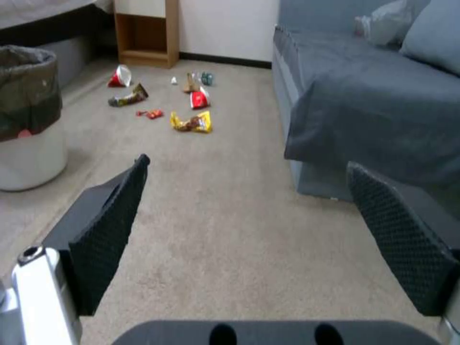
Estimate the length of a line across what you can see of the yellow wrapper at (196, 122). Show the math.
Physical size ≈ 17.8 cm
Opposite edges: (170, 122), (211, 122)
Size in the image = 211 - 170 = 41 px
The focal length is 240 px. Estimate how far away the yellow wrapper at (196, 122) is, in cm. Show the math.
Depth = focal length * physical size / size in the image = 240 * 17.8 / 41 = 104.2 cm
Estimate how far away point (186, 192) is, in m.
0.717
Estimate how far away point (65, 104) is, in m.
1.148
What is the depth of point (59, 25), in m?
1.241
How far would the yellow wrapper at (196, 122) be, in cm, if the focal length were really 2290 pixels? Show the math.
Depth = focal length * physical size / size in the image = 2290 * 17.8 / 41 = 994.2 cm
